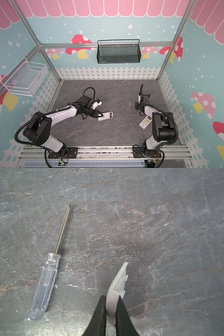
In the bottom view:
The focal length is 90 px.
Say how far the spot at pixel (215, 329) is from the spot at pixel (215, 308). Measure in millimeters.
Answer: about 23 mm
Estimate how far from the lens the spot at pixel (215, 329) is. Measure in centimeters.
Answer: about 12.0 cm
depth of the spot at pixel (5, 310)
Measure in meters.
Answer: about 0.124 m
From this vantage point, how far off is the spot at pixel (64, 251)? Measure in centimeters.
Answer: about 13.4 cm
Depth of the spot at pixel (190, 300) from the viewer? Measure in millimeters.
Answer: about 124 mm
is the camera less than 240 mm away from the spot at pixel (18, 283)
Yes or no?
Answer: yes
